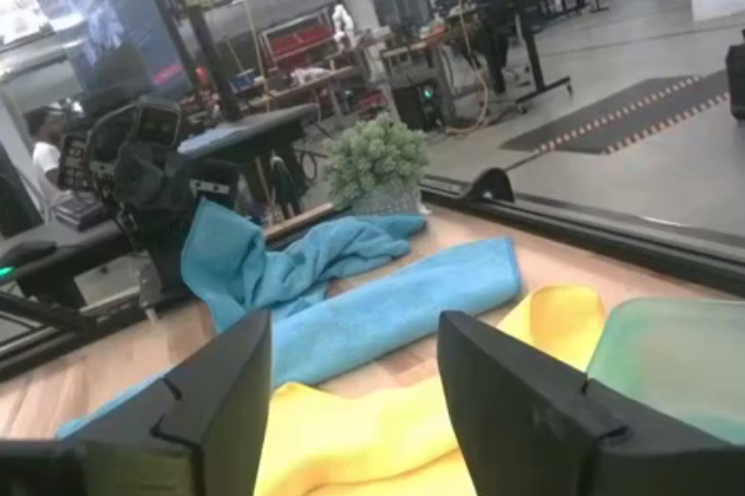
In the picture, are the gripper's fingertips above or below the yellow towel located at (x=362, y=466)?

above

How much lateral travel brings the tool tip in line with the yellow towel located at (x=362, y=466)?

0.025 metres to the right

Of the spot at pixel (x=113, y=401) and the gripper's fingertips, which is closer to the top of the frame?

the gripper's fingertips

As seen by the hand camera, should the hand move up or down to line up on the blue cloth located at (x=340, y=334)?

down

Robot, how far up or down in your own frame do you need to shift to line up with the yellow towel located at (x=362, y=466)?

0.192 metres down

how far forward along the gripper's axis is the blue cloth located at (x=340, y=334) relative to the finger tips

0.318 metres

